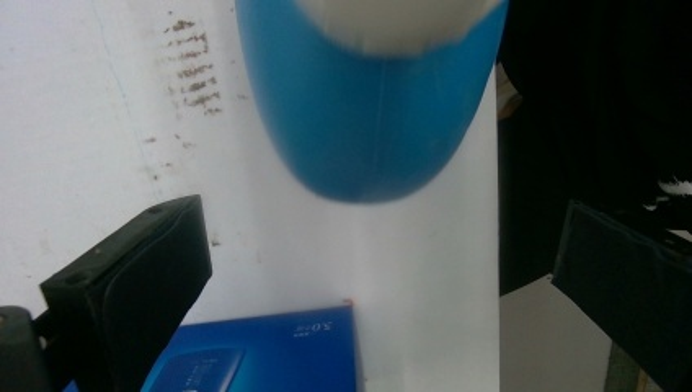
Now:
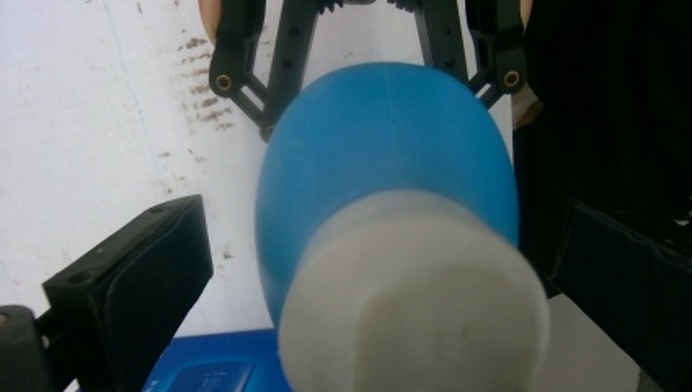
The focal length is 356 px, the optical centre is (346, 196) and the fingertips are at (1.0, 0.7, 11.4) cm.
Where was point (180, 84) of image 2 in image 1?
[166, 67]
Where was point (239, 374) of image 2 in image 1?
[229, 361]
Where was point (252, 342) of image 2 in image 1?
[242, 329]
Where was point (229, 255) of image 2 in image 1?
[217, 242]
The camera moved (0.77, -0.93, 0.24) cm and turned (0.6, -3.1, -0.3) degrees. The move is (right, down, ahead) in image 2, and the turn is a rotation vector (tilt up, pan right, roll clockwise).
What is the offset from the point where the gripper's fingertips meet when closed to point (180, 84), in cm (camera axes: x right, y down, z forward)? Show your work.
Match in image 1: (166, 67)
Lens distortion: small
Without the rotation = (166, 67) rotated by (-0.6, 3.1, 0.3) degrees = (191, 74)
Shift in x = 191 - 180 = 11 px
Pixels from centre = 191 - 346 = -155 px
Depth = (focal length * move right - pixels from centre * move ahead) / shift = (356 * 0.77 - (-155) * 0.24) / 11 = (274.12 - (-37.2)) / 11 = 311.32 / 11 = 28.3 cm
Right of the camera = (x - centre x) * depth / focal length = (180 - 346) * 28.3 / 356 = -13.2 cm
Down from the camera = (y - centre y) * depth / focal length = (84 - 196) * 28.3 / 356 = -8.9 cm
From the fingertips = (right, down, depth) - fingertips = (-13.2, -8.9, 28.3) - (1.0, 0.7, 11.4) = (-14.2, -9.6, 16.9) cm
Between the fingers? no
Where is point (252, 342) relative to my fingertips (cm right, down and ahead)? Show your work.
Match in image 1: (242, 329)
Lens distortion: small
Without the rotation = (242, 329) rotated by (-0.6, 3.1, 0.3) degrees = (262, 331)
Shift in y = 331 - 342 = -11 px
Pixels from centre = 331 - 196 = 135 px
Depth = (focal length * move down - pixels from centre * move ahead) / shift = (356 * (-0.93) - 135 * 0.24) / (-11) = (-331.08 - 32.4) / (-11) = -363.48 / (-11) = 33.0 cm
Right of the camera = (x - centre x) * depth / focal length = (252 - 346) * 33.0 / 356 = -8.7 cm
Down from the camera = (y - centre y) * depth / focal length = (342 - 196) * 33.0 / 356 = 13.5 cm
From the fingertips = (right, down, depth) - fingertips = (-8.7, 13.5, 33.0) - (1.0, 0.7, 11.4) = (-9.7, 12.8, 21.6) cm
Between the fingers? no
